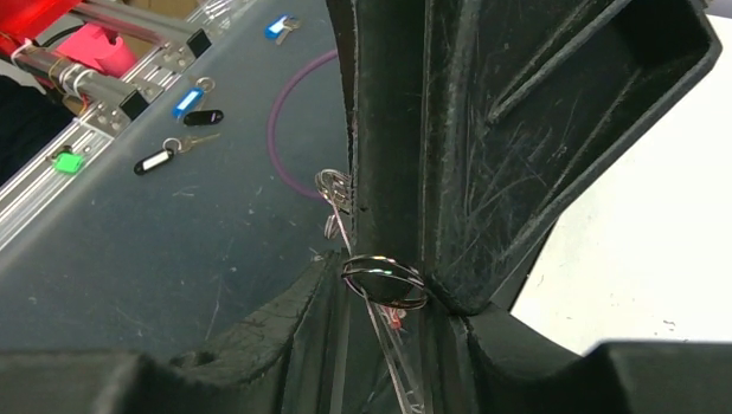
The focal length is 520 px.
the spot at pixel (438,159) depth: 95 millimeters
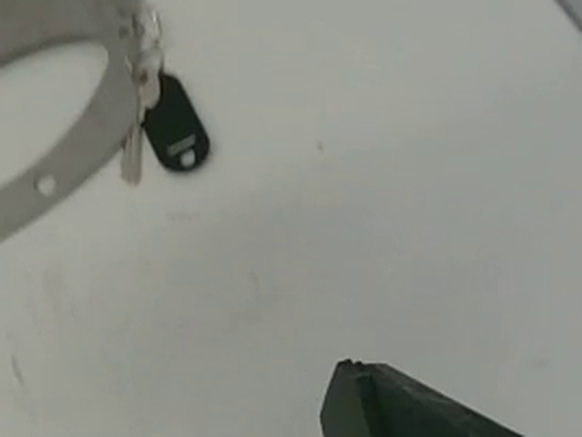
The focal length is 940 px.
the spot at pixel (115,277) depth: 355 millimeters
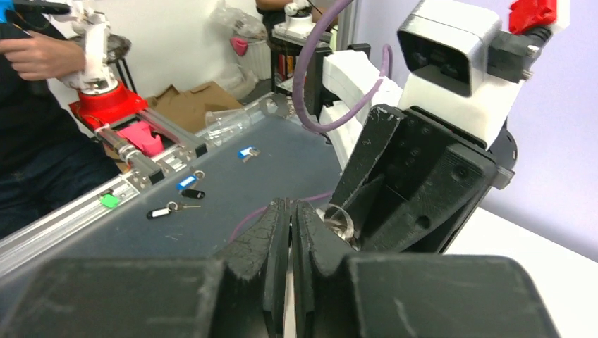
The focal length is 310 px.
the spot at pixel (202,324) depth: 33 millimeters
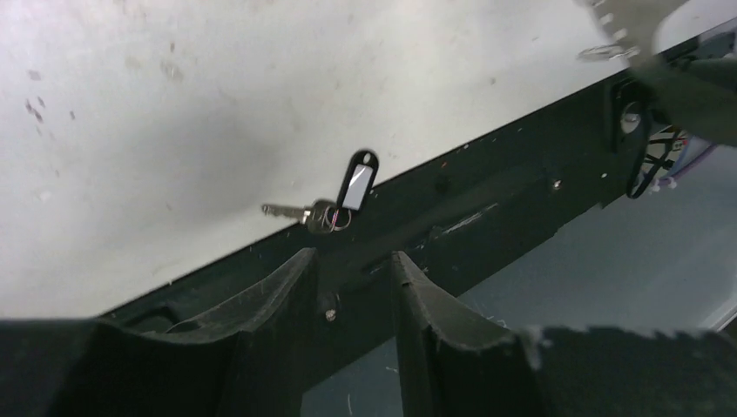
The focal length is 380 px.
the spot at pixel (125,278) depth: 211 millimeters
